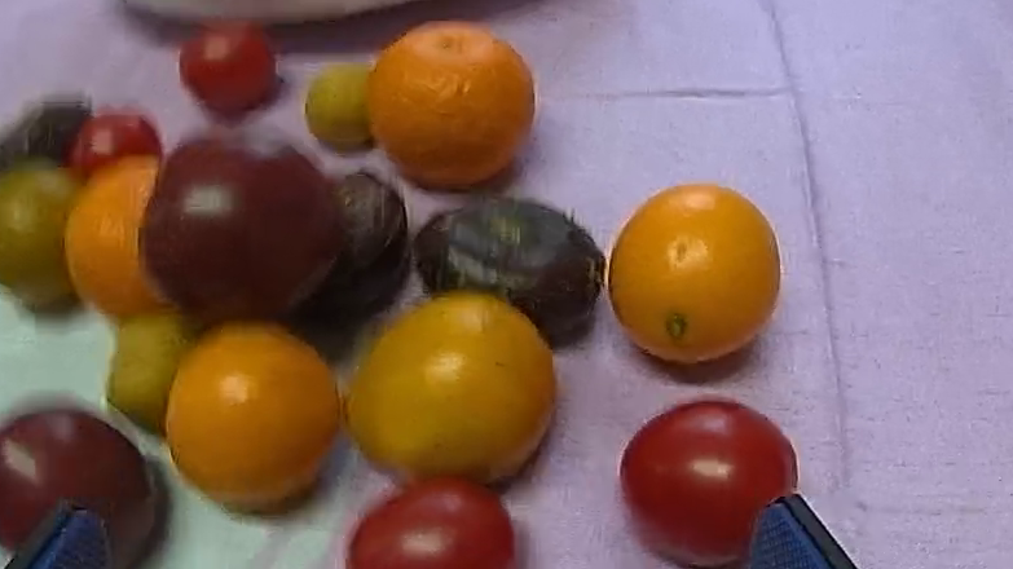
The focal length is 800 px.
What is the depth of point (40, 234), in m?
0.188
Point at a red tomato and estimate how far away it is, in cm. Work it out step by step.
Pixel: (432, 555)
Edges: (344, 559), (520, 559)
Span in pixels = 520 − 344 = 176 px
Actual span ≈ 3.0 cm
Depth = focal length × actual span ÷ span in pixels = 800 × 3.0 ÷ 176 = 13.6 cm
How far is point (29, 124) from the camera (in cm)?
22.6
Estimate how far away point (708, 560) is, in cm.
13.1
